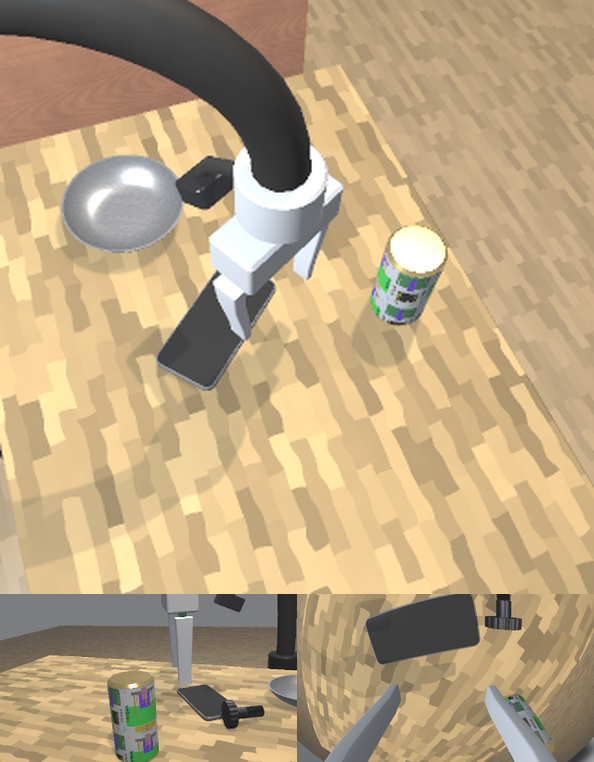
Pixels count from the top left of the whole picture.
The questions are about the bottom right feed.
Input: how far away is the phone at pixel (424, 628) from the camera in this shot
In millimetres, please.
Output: Roughly 172 millimetres
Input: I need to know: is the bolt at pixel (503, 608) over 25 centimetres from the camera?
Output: No
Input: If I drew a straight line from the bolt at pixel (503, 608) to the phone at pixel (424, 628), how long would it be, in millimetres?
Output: Roughly 104 millimetres
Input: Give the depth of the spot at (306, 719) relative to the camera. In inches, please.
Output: Roughly 53.1 inches
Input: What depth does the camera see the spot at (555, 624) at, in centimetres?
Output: Roughly 16.9 centimetres
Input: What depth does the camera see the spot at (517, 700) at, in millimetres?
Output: Roughly 214 millimetres
